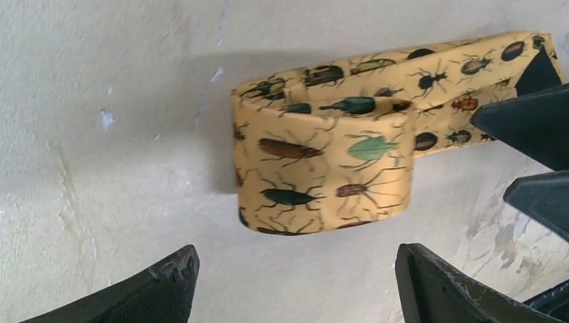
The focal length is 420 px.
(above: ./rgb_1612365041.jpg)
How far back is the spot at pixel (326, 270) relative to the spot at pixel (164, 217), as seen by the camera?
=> approx. 53 millimetres
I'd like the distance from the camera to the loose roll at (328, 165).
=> approx. 180 millimetres
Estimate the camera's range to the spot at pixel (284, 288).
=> approx. 259 millimetres
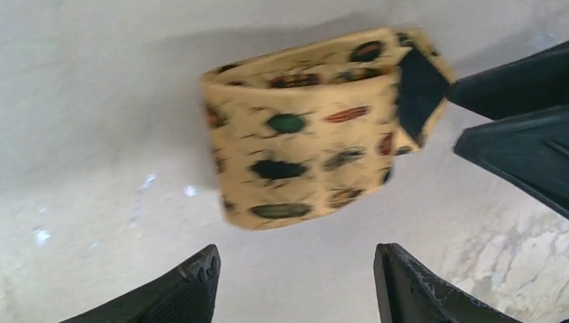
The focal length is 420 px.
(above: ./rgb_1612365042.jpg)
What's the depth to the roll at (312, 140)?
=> approx. 179 millimetres
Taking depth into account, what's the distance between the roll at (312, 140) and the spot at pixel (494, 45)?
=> approx. 187 millimetres
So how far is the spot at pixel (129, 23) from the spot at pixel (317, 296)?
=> approx. 194 millimetres
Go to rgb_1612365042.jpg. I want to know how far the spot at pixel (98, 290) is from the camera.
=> approx. 222 millimetres
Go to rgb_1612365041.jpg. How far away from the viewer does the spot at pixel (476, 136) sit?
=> approx. 289 millimetres
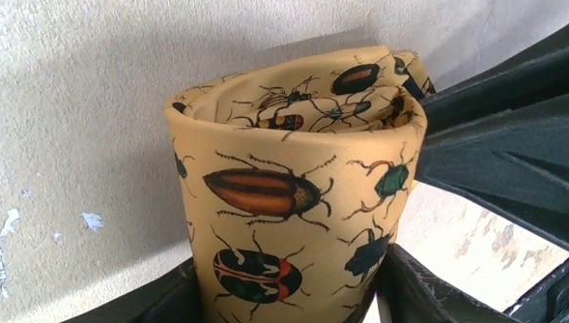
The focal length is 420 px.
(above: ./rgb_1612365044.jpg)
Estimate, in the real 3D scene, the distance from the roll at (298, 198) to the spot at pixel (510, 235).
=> approx. 255 millimetres
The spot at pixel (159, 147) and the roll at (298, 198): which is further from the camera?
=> the spot at pixel (159, 147)
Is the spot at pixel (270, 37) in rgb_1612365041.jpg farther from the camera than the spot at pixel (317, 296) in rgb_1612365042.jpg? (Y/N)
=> N
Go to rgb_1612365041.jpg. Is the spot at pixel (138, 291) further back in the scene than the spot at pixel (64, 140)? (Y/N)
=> N
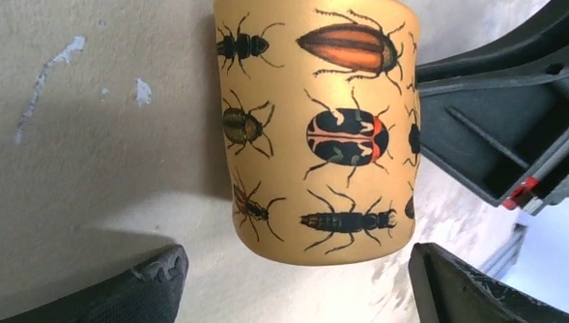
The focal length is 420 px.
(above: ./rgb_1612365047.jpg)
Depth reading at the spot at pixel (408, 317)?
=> approx. 368 millimetres
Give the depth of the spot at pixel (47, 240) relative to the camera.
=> approx. 119 millimetres
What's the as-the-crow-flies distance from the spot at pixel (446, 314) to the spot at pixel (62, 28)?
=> approx. 127 millimetres
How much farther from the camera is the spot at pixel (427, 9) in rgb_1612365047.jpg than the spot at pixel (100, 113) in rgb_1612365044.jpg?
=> 103 millimetres
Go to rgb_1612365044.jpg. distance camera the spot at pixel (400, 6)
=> approx. 169 millimetres
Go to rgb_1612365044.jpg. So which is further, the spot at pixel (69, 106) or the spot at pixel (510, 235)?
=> the spot at pixel (510, 235)
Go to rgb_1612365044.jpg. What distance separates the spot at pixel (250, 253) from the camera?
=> approx. 103 millimetres
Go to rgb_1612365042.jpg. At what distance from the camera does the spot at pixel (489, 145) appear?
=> approx. 172 millimetres
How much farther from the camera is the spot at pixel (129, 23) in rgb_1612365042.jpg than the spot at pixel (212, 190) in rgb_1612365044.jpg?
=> 103 millimetres
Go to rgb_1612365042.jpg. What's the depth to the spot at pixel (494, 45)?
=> approx. 283 millimetres
